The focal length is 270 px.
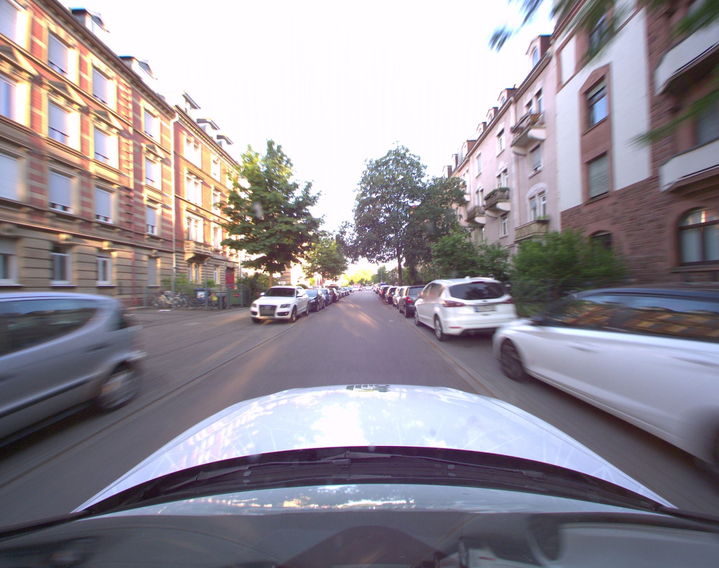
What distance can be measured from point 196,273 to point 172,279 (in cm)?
746

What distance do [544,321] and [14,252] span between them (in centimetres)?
1982

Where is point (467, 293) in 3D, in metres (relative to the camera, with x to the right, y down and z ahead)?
(2.52, 0.28, 6.58)

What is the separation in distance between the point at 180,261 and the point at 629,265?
28.9m

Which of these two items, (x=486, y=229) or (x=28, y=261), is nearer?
(x=28, y=261)

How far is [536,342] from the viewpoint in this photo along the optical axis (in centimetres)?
358

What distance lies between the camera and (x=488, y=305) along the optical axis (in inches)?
253

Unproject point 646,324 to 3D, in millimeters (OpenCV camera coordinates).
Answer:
(2581, 384, 2464)

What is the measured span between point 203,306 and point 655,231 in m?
23.6

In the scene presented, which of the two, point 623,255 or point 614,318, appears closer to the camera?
point 614,318

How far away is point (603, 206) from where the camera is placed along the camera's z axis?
13.1 meters

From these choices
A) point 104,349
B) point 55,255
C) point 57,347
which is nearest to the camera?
point 57,347

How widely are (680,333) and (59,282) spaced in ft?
70.2

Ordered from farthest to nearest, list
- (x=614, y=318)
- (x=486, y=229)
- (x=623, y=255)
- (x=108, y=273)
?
1. (x=486, y=229)
2. (x=108, y=273)
3. (x=623, y=255)
4. (x=614, y=318)

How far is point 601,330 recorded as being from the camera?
8.87 ft

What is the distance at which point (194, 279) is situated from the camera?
24.0 m

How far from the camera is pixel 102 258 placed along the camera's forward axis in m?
16.1

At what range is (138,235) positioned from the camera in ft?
59.9

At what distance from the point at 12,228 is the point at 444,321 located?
709 inches

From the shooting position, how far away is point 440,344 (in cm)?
678

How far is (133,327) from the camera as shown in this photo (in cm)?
396

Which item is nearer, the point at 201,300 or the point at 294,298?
the point at 294,298

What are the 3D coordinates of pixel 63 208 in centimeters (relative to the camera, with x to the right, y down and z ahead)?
(-1565, -378, 1401)
